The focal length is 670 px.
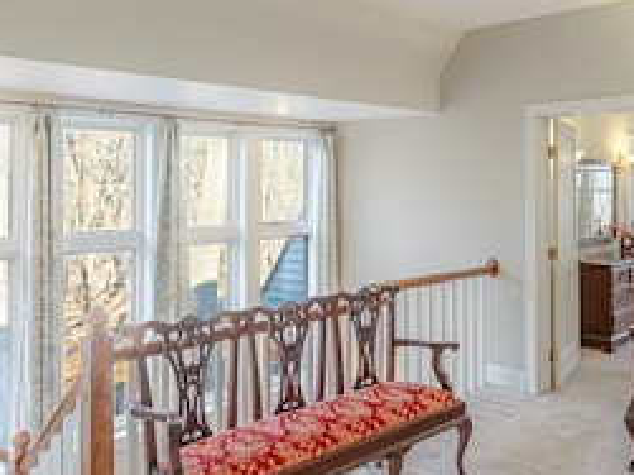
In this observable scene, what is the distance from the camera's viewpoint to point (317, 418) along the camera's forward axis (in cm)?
301

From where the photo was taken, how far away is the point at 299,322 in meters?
3.38

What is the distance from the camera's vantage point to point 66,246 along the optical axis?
4.95 meters

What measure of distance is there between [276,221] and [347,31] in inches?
83.4

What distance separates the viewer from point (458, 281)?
4.85 m

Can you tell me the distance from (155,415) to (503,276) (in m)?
3.05

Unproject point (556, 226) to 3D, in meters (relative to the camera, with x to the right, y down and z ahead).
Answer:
(1.84, -0.10, 4.89)

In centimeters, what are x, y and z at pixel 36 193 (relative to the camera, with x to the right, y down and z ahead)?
(-179, -32, 462)

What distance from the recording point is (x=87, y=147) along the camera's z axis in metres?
5.03

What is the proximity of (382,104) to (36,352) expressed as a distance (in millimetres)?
2821

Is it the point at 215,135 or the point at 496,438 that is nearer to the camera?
the point at 496,438

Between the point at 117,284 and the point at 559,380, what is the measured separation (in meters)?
3.38

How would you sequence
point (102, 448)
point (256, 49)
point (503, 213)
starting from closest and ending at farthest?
1. point (102, 448)
2. point (256, 49)
3. point (503, 213)

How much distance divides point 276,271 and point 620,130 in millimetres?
3828

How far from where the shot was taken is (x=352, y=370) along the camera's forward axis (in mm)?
4973

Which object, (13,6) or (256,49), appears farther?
(256,49)

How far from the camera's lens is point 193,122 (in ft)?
17.7

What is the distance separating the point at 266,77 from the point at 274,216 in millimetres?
2124

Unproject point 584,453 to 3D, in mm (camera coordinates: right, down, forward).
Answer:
(1539, 1209, 3760)

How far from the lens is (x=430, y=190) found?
5.38 m

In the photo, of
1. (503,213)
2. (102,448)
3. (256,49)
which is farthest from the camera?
(503,213)

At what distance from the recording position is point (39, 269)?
4648mm

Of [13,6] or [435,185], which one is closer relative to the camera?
[13,6]
